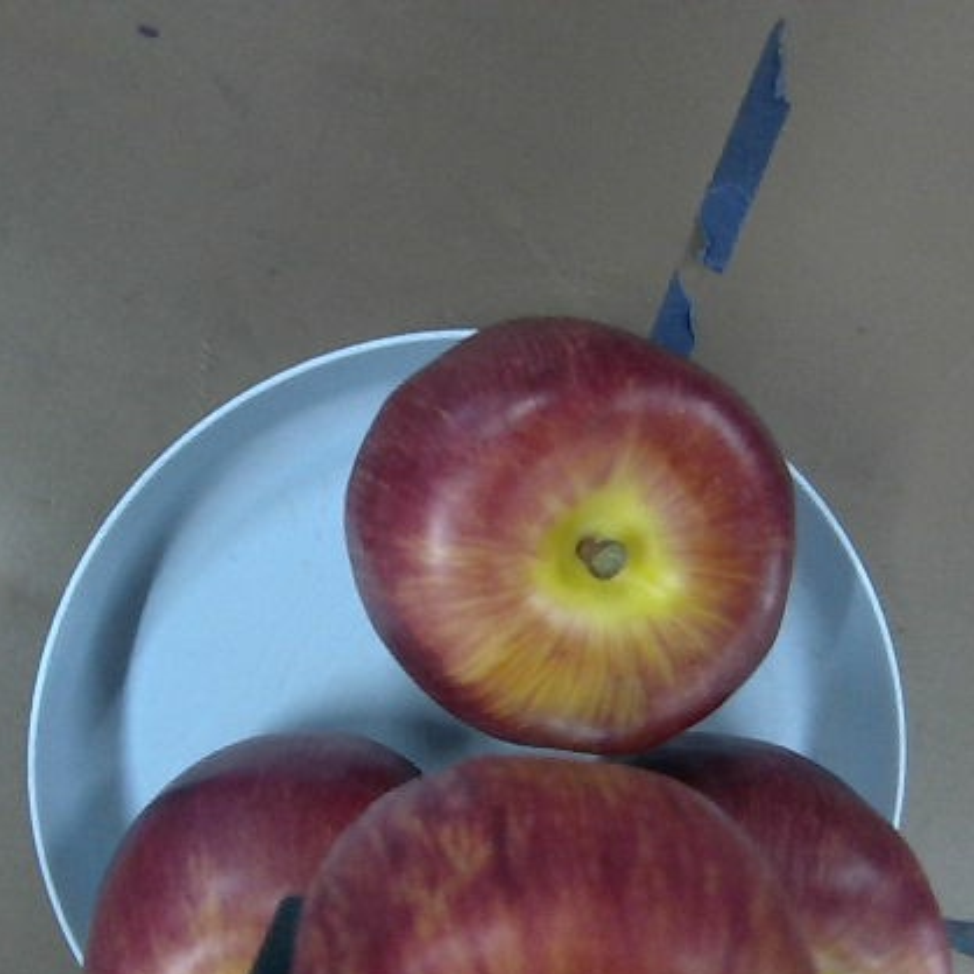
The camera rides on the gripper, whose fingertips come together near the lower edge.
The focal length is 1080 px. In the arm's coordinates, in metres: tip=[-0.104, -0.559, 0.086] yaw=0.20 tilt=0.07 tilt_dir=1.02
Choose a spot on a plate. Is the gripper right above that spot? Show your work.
Plate: pixel (208, 627)
Where the gripper would land: (467, 796)
Error right in the image ≈ -0.056 m
Error up in the image ≈ 0.041 m
Image right, in the arm's axes = (cos(yaw), sin(yaw)) = (cos(0.20), sin(0.20)) = (0.980, 0.199)
Image up, in the arm's axes = (-sin(yaw), cos(yaw)) = (-0.199, 0.980)
Move = error right × image right + error up × image up = -0.056 × (0.980, 0.199) + 0.041 × (-0.199, 0.980) = (-0.063, 0.029) m
Goal = tip + move = (-0.104, -0.559) + (-0.063, 0.029) = (-0.167, -0.530) m
Distance to move = √((-0.063)² + 0.029²) = 0.069 m
Lined up (within 0.02 m)? 0.069 ≥ 0.02, so no
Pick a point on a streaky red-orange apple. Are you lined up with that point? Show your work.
Streaky red-orange apple: pixel (572, 513)
Where the gripper would land: (467, 796)
Error right in the image ≈ 0.012 m
Error up in the image ≈ 0.065 m
Image right, in the arm's axes = (cos(yaw), sin(yaw)) = (cos(0.20), sin(0.20)) = (0.980, 0.199)
Image up, in the arm's axes = (-sin(yaw), cos(yaw)) = (-0.199, 0.980)
Move = error right × image right + error up × image up = 0.012 × (0.980, 0.199) + 0.065 × (-0.199, 0.980) = (-0.001, 0.066) m
Goal = tip + move = (-0.104, -0.559) + (-0.001, 0.066) = (-0.105, -0.493) m
Distance to move = √((-0.001)² + 0.066²) = 0.066 m
Lined up (within 0.02 m)? 0.066 ≥ 0.02, so no
